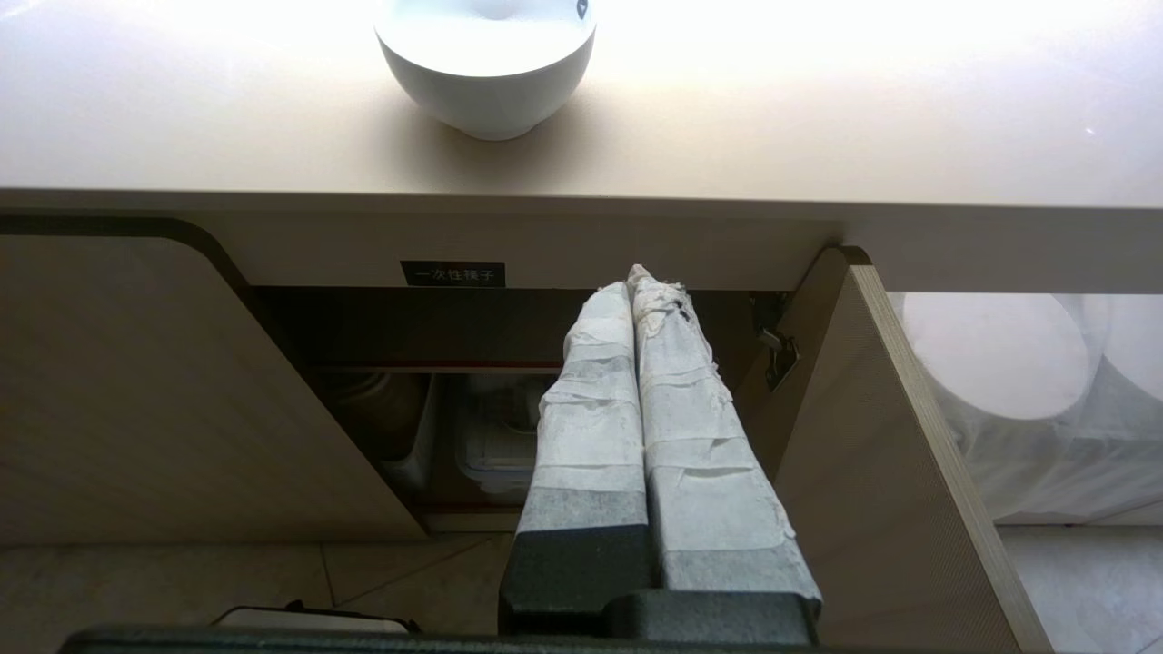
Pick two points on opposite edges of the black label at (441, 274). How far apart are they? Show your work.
Real span ~ 7.0 cm
Edge pixels: (403, 274), (504, 275)
Span in the image = sqrt((504 - 403)**2 + (275 - 274)**2) = 101 px
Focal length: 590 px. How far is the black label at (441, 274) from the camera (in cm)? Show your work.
Depth = focal length * real span / span in the image = 590 * 7.0 / 101 = 40.9 cm
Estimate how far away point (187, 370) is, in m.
0.497
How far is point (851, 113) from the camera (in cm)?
37.2
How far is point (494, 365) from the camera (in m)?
0.787
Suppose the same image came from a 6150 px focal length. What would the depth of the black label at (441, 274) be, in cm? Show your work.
Depth = focal length * real span / span in the image = 6150 * 7.0 / 101 = 426.2 cm
